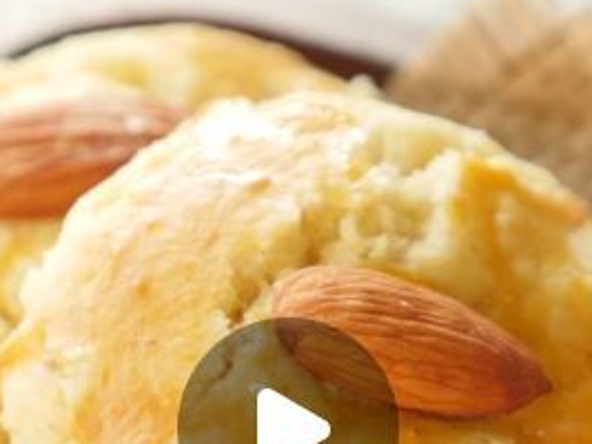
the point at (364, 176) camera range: 25.7 cm.
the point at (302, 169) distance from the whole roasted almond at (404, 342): 2.0 cm.
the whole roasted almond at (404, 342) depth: 24.4 cm.
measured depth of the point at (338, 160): 25.7 cm.
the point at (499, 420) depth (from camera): 25.1 cm.
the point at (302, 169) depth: 25.6 cm.
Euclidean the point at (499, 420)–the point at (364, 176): 2.3 cm.
